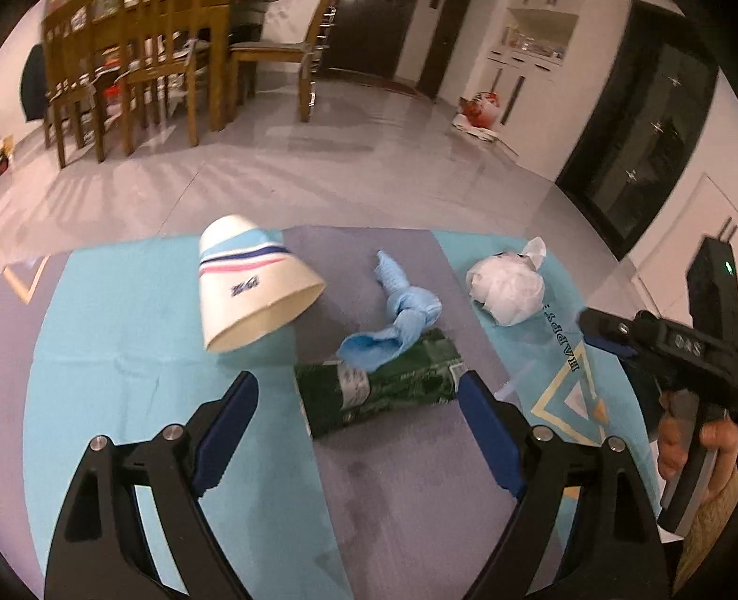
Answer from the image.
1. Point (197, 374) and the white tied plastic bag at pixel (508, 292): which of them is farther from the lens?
the white tied plastic bag at pixel (508, 292)
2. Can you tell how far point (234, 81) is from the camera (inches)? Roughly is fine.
Roughly 41 in from the viewpoint.
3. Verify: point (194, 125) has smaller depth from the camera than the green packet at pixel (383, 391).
no
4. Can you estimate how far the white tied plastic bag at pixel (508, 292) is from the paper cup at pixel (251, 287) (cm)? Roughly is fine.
approx 21 cm
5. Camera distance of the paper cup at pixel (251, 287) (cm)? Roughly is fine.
About 16 cm.
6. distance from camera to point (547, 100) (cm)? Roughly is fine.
Point (547, 100) sits about 142 cm away.
